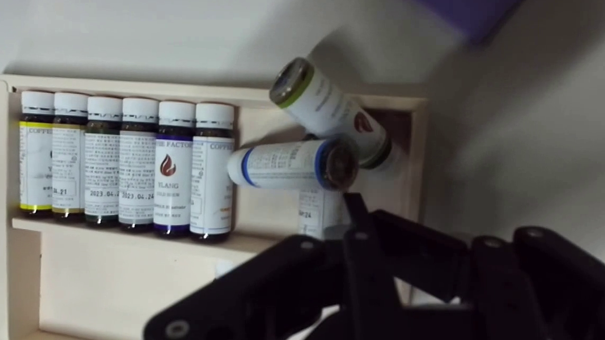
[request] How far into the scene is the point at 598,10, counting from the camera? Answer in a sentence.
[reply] The estimated depth of the point at 598,10 from the camera is 19.6 cm.
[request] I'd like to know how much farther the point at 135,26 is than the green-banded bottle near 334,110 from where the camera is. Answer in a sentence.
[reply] The camera's distance to the point at 135,26 is greater than its distance to the green-banded bottle near 334,110 by 7.9 cm.
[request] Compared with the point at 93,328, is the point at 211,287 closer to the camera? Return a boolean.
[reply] True
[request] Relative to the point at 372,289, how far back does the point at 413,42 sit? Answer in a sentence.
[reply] From the viewpoint, the point at 413,42 is farther than the point at 372,289 by approximately 12.0 cm.
